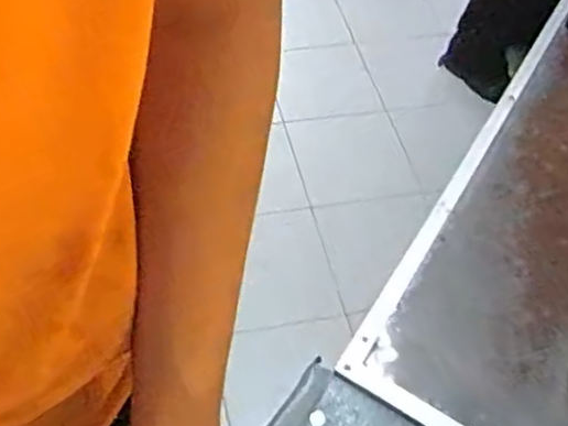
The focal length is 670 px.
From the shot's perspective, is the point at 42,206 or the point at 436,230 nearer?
the point at 42,206

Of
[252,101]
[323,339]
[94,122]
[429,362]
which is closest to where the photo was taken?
[94,122]

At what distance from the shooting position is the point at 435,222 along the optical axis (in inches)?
26.06

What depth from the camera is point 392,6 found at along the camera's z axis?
232.8 centimetres

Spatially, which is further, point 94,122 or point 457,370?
point 457,370

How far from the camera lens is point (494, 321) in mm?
602

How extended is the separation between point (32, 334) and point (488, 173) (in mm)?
520

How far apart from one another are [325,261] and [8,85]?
1.382 meters

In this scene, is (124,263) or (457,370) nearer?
(124,263)

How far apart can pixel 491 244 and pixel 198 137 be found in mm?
388

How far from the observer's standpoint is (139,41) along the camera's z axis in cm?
25.3

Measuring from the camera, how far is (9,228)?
27.3cm

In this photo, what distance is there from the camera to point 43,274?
0.969ft

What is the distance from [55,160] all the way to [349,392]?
0.354 meters

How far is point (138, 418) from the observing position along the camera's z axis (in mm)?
369

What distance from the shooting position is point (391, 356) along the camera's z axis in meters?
0.565

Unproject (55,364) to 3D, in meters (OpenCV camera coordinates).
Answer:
(-0.116, 0.077, 0.334)

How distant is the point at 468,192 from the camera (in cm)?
67.2

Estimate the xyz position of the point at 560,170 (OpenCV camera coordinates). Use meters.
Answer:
(0.292, -0.046, 0.722)

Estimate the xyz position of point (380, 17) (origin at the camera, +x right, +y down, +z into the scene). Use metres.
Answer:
(0.332, -0.683, 2.324)

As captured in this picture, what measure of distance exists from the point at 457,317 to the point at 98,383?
0.320 meters

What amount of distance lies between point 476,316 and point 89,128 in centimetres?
43.8

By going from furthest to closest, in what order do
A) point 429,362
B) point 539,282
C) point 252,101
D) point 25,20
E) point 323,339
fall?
1. point 323,339
2. point 539,282
3. point 429,362
4. point 252,101
5. point 25,20
